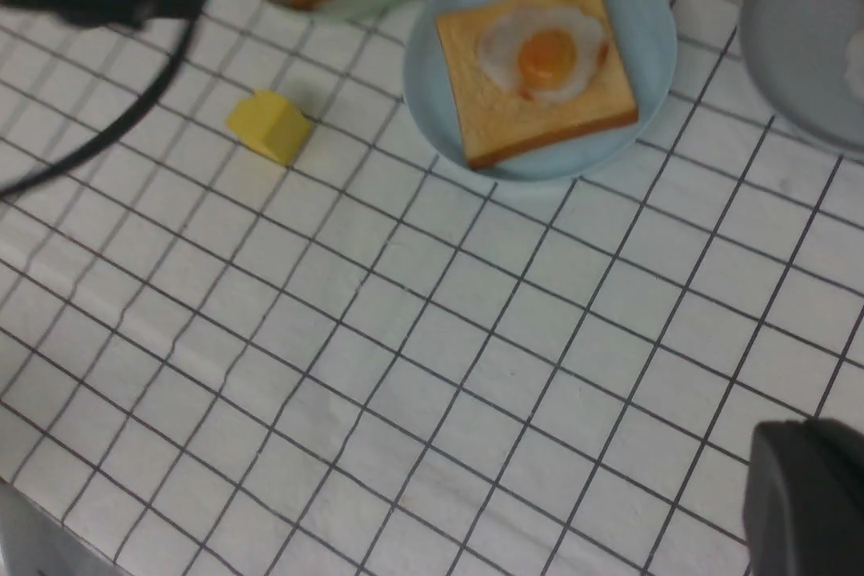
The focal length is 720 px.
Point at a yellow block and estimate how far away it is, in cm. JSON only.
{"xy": [269, 125], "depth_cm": 50.8}
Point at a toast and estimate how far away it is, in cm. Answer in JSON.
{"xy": [511, 125], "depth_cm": 49.2}
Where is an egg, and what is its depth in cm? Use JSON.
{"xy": [543, 46], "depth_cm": 50.1}
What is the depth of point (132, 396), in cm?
50.1
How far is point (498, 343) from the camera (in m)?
0.466
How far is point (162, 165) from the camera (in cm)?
56.5
